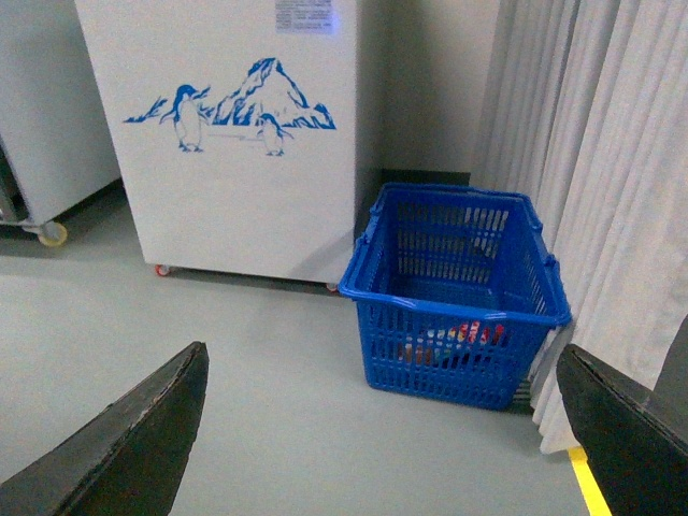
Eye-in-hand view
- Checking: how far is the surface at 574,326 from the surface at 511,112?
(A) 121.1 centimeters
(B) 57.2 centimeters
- B
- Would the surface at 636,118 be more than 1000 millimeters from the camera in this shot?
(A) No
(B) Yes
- A
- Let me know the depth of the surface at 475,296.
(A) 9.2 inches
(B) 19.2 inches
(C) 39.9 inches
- C
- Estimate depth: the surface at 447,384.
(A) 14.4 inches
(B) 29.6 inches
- B
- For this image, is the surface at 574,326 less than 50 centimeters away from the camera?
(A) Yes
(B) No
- B
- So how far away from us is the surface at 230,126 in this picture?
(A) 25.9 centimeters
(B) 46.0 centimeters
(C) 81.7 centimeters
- C
